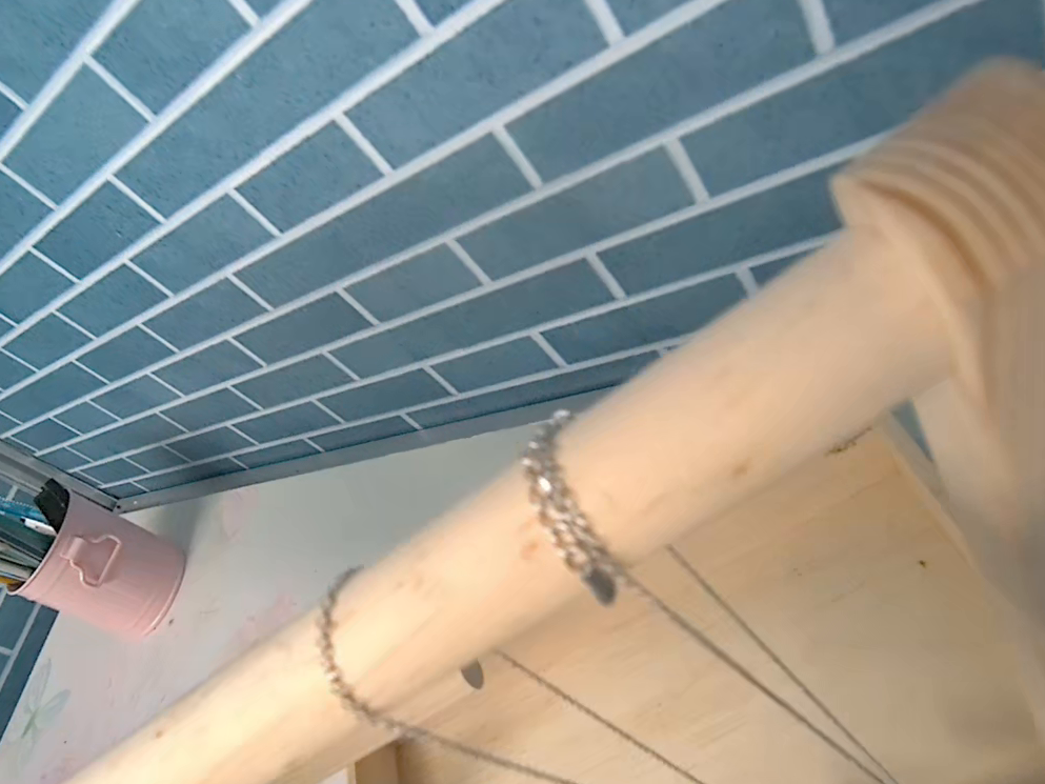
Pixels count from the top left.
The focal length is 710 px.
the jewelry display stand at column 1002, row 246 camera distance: 6.5 cm
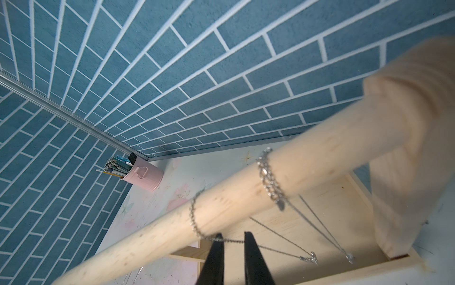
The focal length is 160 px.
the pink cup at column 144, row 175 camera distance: 58.5 cm
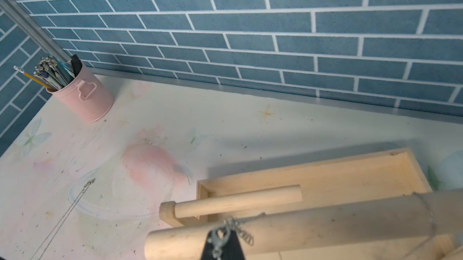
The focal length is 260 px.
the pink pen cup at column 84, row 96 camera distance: 58.1 cm
